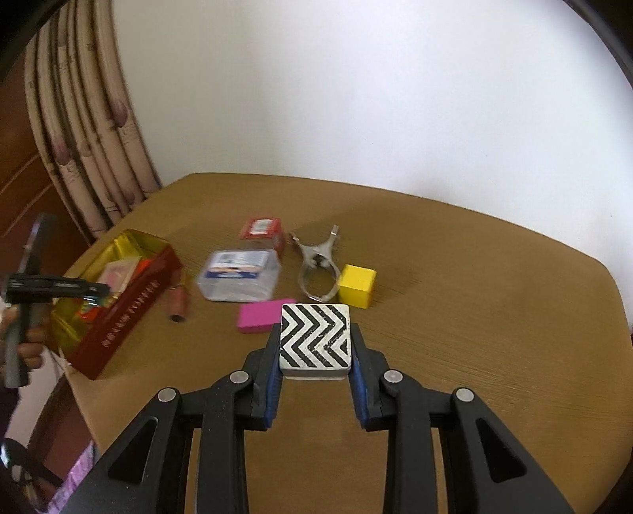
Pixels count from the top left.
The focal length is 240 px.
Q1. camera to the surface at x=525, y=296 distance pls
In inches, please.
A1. The surface at x=525, y=296 sits about 7.9 in away.

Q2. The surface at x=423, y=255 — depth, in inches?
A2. 10.7 in.

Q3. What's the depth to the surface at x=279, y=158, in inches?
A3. Approximately 20.4 in.

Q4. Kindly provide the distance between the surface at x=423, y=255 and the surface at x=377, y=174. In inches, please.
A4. approx 8.9 in

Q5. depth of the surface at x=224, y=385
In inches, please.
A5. Close to 2.8 in.

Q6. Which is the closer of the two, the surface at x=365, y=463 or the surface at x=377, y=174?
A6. It's the surface at x=365, y=463.

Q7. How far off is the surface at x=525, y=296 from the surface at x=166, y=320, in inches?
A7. About 16.6 in apart.

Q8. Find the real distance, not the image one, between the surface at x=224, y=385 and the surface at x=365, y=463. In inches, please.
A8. Best guess: 5.3 in.

